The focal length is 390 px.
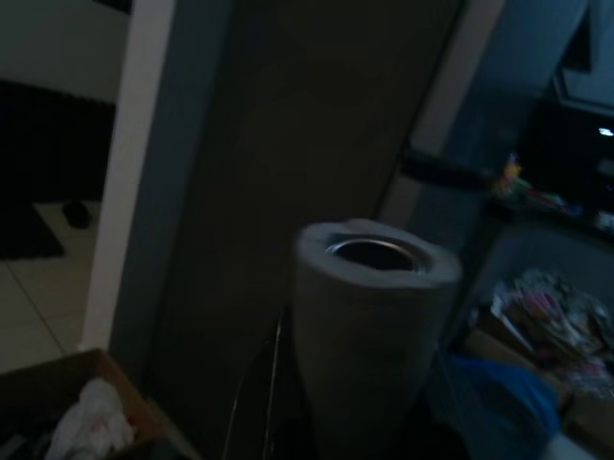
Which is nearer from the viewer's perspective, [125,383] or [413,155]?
[413,155]

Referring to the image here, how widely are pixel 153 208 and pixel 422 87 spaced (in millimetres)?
687

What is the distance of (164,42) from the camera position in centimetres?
81.8

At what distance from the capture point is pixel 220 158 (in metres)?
0.913

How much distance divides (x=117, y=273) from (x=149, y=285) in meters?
0.095

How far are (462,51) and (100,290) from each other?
1023 mm

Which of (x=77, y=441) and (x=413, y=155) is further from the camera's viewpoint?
(x=77, y=441)

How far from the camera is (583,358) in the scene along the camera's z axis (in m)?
1.378

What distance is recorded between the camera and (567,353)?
4.596 ft

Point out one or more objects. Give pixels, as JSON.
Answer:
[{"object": "pale upright tube", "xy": [370, 325]}]

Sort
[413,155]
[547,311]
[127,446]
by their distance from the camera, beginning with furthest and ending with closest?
[547,311]
[127,446]
[413,155]

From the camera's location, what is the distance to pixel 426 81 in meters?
0.598

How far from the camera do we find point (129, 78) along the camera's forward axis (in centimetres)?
91.6

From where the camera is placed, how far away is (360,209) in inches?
26.74

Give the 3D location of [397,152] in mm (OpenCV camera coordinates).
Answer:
(148, -118, 629)

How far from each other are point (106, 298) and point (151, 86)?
56.3 cm

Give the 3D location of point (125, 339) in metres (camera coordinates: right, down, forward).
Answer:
(-0.506, 0.320, 1.066)

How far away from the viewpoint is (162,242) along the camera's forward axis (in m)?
1.018
